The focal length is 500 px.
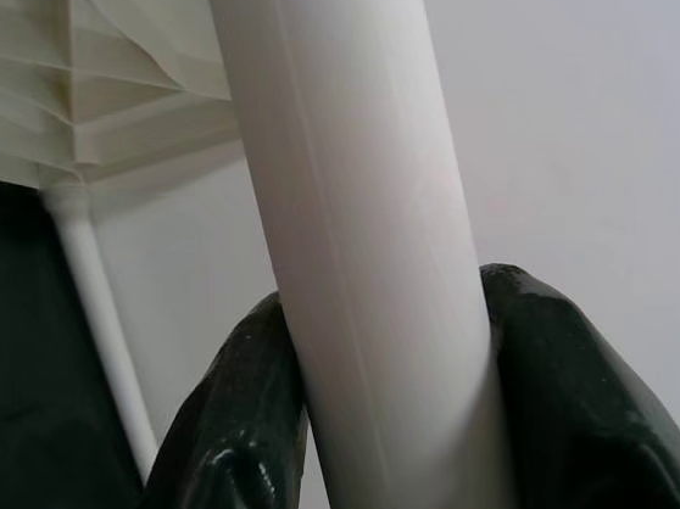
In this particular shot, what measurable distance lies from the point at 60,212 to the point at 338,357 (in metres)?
0.54

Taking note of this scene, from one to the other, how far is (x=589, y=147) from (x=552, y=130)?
0.04m

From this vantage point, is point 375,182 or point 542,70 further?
point 542,70

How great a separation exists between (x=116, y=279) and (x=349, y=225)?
57.1 cm

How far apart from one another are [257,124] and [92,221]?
549mm

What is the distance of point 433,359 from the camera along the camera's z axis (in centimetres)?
6.6

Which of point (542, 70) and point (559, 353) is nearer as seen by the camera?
point (559, 353)

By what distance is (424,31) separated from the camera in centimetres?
7.2

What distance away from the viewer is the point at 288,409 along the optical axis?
6.6 centimetres

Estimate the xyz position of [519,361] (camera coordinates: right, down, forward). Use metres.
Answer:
(0.024, 0.014, 0.065)

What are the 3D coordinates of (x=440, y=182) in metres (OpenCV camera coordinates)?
(0.014, -0.010, 0.070)

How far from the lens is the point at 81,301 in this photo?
52.2cm

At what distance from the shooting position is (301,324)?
0.07 m

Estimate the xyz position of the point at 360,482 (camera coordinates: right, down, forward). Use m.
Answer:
(0.003, 0.033, 0.071)

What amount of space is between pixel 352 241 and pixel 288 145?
1.6 centimetres

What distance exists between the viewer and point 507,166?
48.4 cm

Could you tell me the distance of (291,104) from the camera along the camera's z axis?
2.60 inches

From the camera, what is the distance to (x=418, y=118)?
0.225 ft

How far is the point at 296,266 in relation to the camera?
71 millimetres

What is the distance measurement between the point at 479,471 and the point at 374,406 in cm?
1.7
